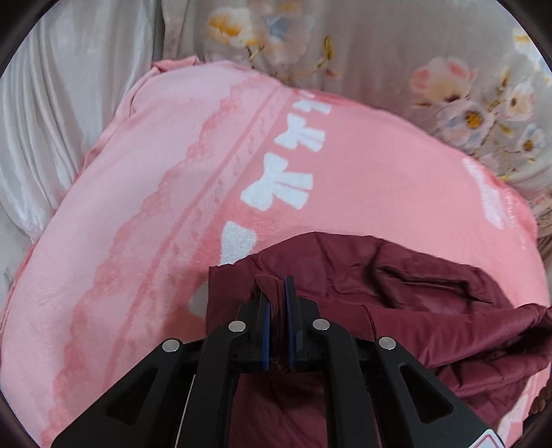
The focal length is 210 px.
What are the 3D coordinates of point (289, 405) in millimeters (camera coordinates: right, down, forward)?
(10, 137, 126)

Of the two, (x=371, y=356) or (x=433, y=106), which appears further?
(x=433, y=106)

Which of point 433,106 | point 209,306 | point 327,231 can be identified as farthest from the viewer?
point 433,106

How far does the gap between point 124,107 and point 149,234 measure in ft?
1.186

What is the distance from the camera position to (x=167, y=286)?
18.6 centimetres

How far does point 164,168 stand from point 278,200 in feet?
0.601

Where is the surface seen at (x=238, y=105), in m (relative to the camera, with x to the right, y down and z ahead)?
(-0.075, -0.239, 0.354)

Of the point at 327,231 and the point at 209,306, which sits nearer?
the point at 209,306

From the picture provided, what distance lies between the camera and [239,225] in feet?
0.798

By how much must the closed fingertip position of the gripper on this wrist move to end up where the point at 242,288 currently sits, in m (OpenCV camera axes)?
(-0.028, 0.013, 0.039)

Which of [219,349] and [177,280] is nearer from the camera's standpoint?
[219,349]

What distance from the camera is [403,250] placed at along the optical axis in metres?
0.228

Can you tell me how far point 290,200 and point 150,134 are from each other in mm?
283

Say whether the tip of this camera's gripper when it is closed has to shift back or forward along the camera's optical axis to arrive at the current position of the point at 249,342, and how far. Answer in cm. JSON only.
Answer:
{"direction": "back", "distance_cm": 5.9}

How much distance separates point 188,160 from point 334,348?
323mm

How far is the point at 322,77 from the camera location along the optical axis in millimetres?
454

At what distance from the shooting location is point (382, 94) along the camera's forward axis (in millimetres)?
434

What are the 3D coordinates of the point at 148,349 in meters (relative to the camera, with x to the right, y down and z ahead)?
(-0.118, 0.109, 0.146)

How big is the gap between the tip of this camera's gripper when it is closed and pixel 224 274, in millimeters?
70

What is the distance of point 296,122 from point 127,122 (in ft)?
1.178

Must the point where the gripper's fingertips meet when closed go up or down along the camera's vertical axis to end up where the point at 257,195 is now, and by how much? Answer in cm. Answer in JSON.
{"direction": "up", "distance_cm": 8.1}

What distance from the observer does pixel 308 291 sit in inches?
7.74

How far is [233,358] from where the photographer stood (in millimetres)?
63

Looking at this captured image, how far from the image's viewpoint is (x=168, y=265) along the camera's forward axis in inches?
7.85

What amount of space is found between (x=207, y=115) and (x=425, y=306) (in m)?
0.445

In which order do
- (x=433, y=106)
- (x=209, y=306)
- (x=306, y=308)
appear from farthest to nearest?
(x=433, y=106)
(x=209, y=306)
(x=306, y=308)

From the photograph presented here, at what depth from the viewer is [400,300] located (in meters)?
0.195
